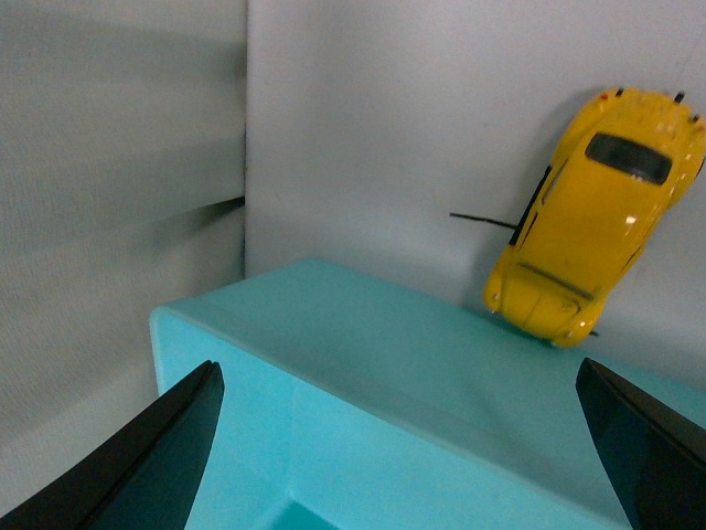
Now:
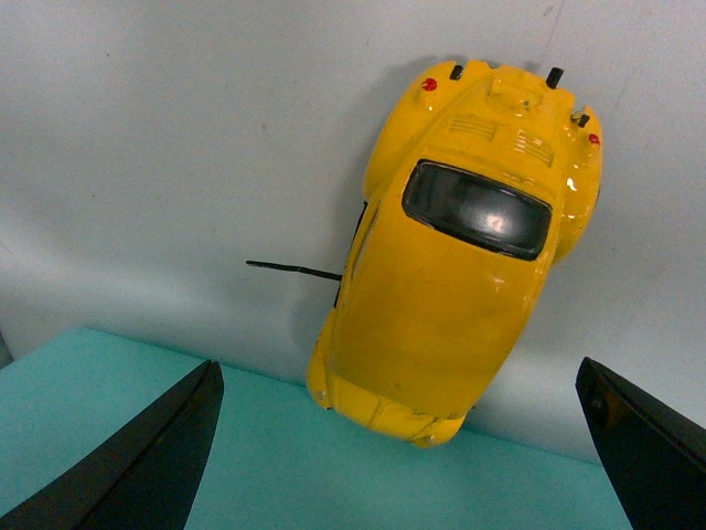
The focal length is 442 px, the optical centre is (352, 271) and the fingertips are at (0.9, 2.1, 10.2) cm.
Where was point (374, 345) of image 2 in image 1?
[558, 235]
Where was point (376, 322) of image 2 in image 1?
[562, 220]
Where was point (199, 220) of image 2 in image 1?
[423, 183]
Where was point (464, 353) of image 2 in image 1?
[611, 238]
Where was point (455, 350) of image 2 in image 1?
[606, 236]
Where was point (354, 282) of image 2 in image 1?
[546, 199]
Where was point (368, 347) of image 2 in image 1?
[554, 237]
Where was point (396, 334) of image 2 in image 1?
[574, 226]
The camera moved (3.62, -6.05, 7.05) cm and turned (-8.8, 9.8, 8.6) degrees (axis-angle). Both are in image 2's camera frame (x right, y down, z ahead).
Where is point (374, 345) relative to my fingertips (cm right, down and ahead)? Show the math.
In image 1: (558, 235)
Lens distortion: small
Without the rotation = (558, 235) rotated by (8.8, -9.8, -8.6) degrees = (464, 145)
Parallax in y = 145 - 345 = -200 px
Pixels from centre = 145 - 271 = -126 px
Depth = (focal length * move down - pixels from centre * move ahead) / parallax = (442 * (-6.05) - (-126) * 7.05) / (-200) = (-2674.1 - (-888.3)) / (-200) = -1785.8 / (-200) = 8.9 cm
Right of the camera = (x - centre x) * depth / focal length = (374 - 352) * 8.9 / 442 = 0.4 cm
Down from the camera = (y - centre y) * depth / focal length = (345 - 271) * 8.9 / 442 = 1.5 cm
Offset = (right, down, depth) - fingertips = (0.4, 1.5, 8.9) - (0.9, 2.1, 10.2) = (-0.5, -0.6, -1.3) cm
Between the fingers? maybe
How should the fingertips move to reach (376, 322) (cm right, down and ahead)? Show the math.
In image 1: (562, 220)
Lens distortion: small
Without the rotation = (562, 220) rotated by (8.8, -9.8, -8.6) degrees = (467, 130)
Parallax in y = 130 - 322 = -192 px
Pixels from centre = 130 - 271 = -141 px
Depth = (focal length * move down - pixels from centre * move ahead) / parallax = (442 * (-6.05) - (-141) * 7.05) / (-192) = (-2674.1 - (-994.05)) / (-192) = -1680.05 / (-192) = 8.8 cm
Right of the camera = (x - centre x) * depth / focal length = (376 - 352) * 8.8 / 442 = 0.5 cm
Down from the camera = (y - centre y) * depth / focal length = (322 - 271) * 8.8 / 442 = 1.0 cm
Offset = (right, down, depth) - fingertips = (0.5, 1.0, 8.8) - (0.9, 2.1, 10.2) = (-0.4, -1.1, -1.4) cm
Between the fingers? maybe
